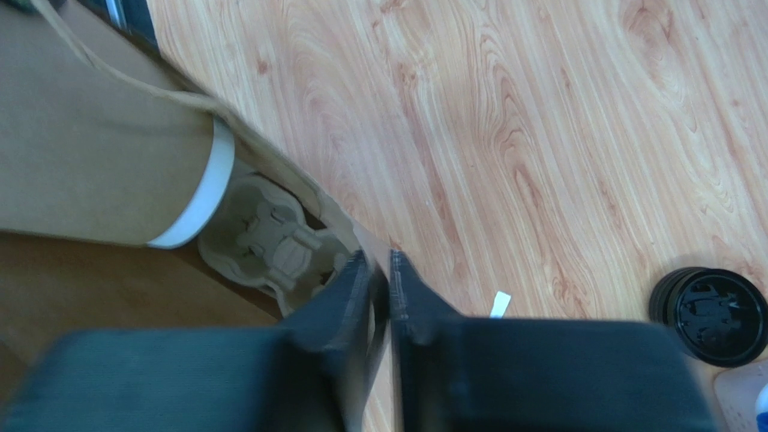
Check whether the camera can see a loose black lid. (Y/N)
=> Y
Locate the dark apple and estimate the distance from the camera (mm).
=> not in view
